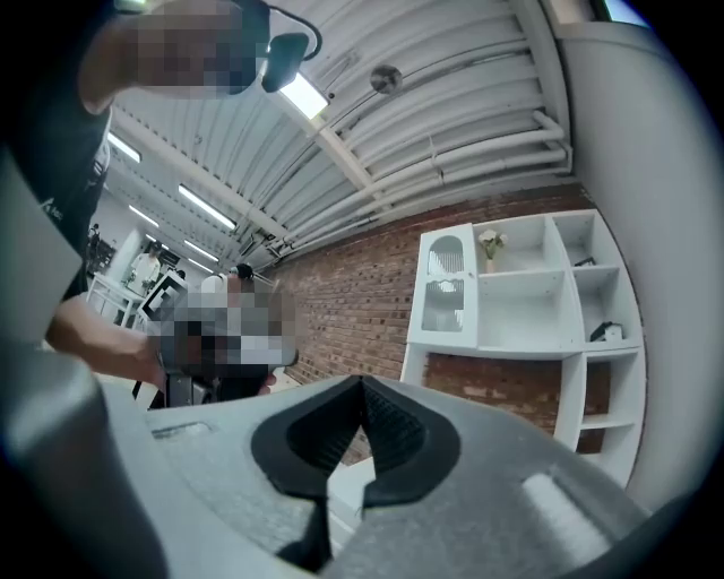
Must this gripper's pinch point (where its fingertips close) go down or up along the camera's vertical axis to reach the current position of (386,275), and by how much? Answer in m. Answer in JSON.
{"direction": "up", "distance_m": 0.181}

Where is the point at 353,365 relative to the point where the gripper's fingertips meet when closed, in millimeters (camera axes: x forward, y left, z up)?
(1178, 67, -548)

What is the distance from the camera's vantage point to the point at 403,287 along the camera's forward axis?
133.4cm

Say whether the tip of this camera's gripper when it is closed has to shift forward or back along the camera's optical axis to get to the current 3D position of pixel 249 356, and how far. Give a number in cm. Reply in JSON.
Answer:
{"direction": "forward", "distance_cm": 3.7}

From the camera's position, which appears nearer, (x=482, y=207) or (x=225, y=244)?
(x=482, y=207)

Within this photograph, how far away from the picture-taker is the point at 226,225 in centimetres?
257.2

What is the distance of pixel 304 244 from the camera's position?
258.5 cm

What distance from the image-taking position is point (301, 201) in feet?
7.717

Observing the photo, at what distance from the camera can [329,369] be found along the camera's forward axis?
1.410 metres

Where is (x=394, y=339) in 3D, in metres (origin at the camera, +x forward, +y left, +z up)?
(1.178, -0.222, -0.356)

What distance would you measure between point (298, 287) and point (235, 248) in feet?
10.646

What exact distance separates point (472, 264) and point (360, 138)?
1.600 m

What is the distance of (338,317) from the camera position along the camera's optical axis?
1641 mm

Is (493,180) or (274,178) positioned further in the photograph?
(274,178)

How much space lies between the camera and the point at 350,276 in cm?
182.0

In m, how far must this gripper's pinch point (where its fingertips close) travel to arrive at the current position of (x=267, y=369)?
0.102

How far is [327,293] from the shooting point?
1.938 meters

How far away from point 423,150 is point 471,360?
5.821 feet

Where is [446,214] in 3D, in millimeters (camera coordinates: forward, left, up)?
(1390, -755, 684)

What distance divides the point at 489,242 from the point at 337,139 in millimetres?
1663

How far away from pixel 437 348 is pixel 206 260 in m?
7.020

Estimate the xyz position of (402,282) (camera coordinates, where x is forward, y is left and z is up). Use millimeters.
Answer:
(1368, -319, 62)

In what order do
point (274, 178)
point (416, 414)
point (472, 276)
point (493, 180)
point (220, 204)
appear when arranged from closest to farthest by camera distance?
1. point (416, 414)
2. point (472, 276)
3. point (493, 180)
4. point (274, 178)
5. point (220, 204)

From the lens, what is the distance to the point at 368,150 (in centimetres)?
147.6

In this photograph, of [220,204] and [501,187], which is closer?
[501,187]

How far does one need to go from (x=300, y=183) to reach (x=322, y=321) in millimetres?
1862

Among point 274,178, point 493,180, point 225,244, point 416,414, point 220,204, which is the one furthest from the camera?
point 225,244
